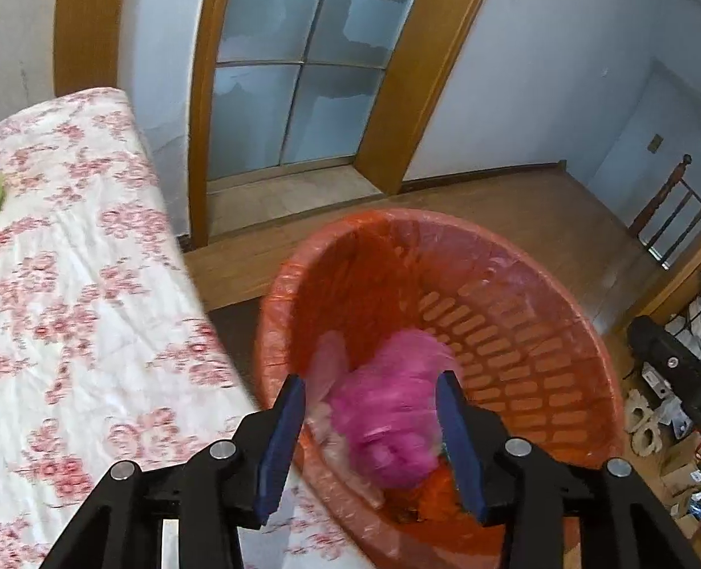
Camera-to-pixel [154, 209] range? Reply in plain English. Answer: I'd estimate 20.8 centimeters.
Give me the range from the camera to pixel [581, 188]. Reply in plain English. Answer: Somewhere near 319.6 centimeters.
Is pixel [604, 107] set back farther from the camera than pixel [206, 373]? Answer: Yes
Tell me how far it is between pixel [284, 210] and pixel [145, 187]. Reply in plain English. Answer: Approximately 124.6 centimeters.
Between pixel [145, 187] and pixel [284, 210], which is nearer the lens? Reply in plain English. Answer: It looks like pixel [145, 187] is nearer.
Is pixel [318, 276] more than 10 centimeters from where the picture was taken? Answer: Yes
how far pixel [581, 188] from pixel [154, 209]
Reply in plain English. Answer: Roughly 414.5 centimeters in a straight line.
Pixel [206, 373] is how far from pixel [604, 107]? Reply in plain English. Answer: roughly 418.1 centimeters
